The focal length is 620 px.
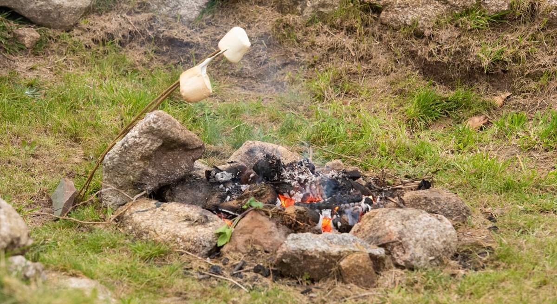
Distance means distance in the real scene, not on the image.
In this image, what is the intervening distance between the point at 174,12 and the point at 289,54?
64.4 inches

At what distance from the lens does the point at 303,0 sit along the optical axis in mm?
7816

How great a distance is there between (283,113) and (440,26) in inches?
81.0

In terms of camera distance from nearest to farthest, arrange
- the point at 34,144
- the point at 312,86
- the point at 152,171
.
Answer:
the point at 152,171
the point at 34,144
the point at 312,86

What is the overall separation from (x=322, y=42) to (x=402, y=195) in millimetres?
3175

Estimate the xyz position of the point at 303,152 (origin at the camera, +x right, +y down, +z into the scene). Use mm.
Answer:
(257, 0, 6301)

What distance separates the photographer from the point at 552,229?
15.4ft

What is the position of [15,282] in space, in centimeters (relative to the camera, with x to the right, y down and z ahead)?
(-119, 59, 280)

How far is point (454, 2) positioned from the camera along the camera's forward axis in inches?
276

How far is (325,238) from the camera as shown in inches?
159

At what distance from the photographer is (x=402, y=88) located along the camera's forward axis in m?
7.10

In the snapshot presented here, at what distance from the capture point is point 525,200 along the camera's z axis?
17.4 feet

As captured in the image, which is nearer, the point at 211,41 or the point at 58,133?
the point at 58,133

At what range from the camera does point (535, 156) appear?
605 centimetres

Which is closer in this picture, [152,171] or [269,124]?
[152,171]

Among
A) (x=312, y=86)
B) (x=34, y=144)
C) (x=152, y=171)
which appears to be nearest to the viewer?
(x=152, y=171)

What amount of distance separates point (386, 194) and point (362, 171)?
862 millimetres

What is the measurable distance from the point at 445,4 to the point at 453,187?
98.3 inches

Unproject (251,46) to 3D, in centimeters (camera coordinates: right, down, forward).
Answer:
(-34, -134, 784)

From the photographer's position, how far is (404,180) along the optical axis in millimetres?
5660

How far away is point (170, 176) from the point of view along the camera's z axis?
493 cm

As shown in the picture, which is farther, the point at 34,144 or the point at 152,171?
the point at 34,144

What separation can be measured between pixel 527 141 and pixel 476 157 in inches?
28.1
